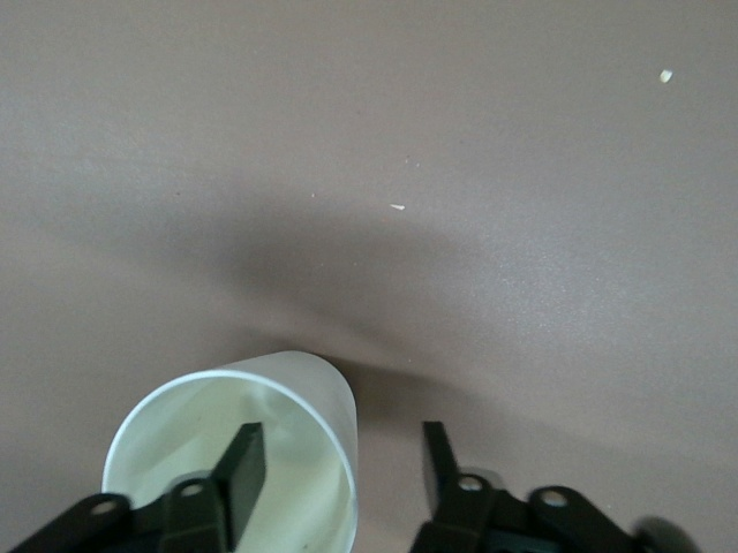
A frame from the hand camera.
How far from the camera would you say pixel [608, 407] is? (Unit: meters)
0.193 meters

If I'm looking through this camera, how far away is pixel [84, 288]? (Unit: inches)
8.4 inches

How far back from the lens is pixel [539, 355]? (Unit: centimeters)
19.5 centimeters

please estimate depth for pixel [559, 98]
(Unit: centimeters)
19.1 centimeters

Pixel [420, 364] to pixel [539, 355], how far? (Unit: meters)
0.052 meters

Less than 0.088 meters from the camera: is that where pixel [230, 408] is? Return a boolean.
False

